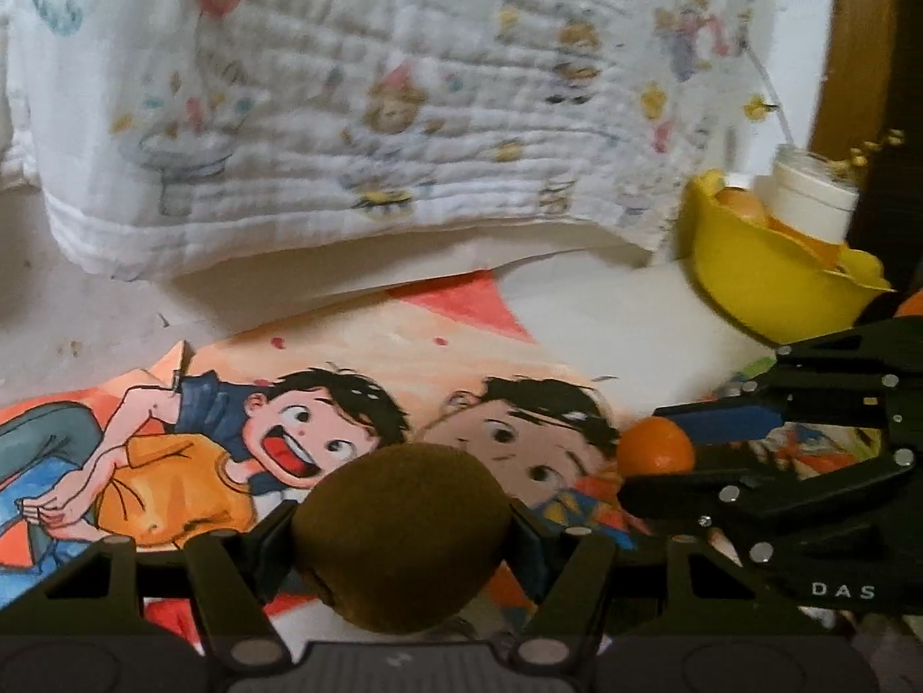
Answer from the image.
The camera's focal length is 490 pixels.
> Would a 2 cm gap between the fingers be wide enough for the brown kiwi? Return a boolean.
False
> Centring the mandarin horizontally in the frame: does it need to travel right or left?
left
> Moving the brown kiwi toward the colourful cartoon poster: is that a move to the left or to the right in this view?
left
